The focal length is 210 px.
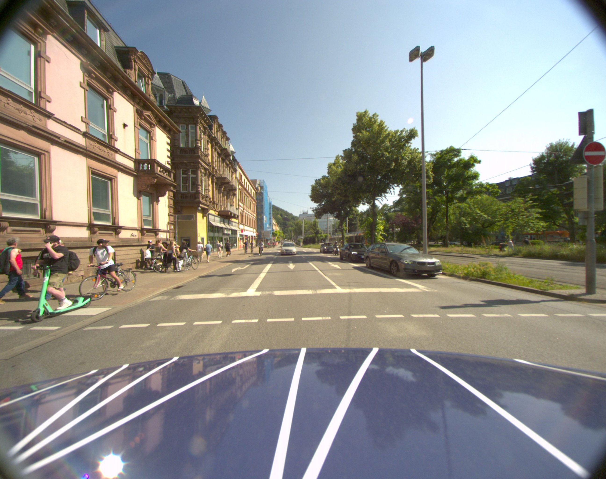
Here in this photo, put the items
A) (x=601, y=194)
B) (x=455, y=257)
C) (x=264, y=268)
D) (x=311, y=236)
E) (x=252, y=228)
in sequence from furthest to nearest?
(x=311, y=236) → (x=252, y=228) → (x=601, y=194) → (x=455, y=257) → (x=264, y=268)

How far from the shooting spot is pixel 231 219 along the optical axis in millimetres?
33086

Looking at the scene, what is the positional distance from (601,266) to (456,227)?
168ft

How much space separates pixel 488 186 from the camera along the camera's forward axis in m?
24.8

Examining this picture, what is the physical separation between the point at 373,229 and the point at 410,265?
1202 centimetres

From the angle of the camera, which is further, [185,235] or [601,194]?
[601,194]

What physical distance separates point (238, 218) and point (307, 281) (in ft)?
86.4

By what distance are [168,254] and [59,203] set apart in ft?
14.3

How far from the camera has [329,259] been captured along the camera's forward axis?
18004mm

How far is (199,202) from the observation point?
19681mm

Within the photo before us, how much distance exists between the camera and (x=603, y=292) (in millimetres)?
6310

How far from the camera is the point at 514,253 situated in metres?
18.3

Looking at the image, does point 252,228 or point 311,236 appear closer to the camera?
point 252,228

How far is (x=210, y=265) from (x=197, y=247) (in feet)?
8.27

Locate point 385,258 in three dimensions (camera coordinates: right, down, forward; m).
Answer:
(3.78, 0.76, 9.91)

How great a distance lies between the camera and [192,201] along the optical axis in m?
19.6

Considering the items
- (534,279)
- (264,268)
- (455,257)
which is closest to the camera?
(534,279)

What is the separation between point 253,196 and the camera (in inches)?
2091

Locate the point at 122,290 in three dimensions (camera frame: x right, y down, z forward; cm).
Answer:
(-605, 161, 710)

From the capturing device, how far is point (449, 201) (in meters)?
27.5

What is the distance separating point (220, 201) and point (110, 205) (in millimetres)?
18196

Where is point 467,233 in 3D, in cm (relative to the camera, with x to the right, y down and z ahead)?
(4107, -211, 5363)
